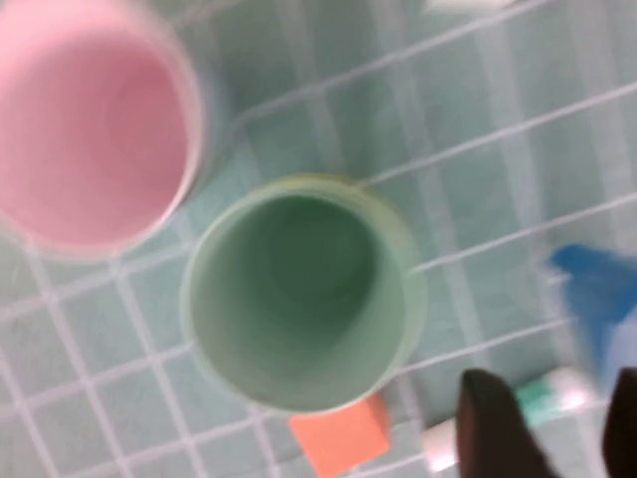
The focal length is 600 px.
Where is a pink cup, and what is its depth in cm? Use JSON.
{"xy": [103, 112], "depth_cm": 27.1}
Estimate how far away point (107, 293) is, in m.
0.322
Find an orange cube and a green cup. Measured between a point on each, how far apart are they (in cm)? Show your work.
Orange cube: at (343, 438), depth ≈ 29.9 cm
Green cup: at (304, 299), depth ≈ 30.9 cm
Offset across the image ≈ 7.1 cm
Depth offset = 30.9 - 29.9 = 1.0 cm
Total distance = sqrt(offset across the image^2 + depth offset^2) = sqrt(7.1^2 + 1.0^2) = 7.2 cm
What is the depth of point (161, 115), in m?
0.280
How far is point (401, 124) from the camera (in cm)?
29.5
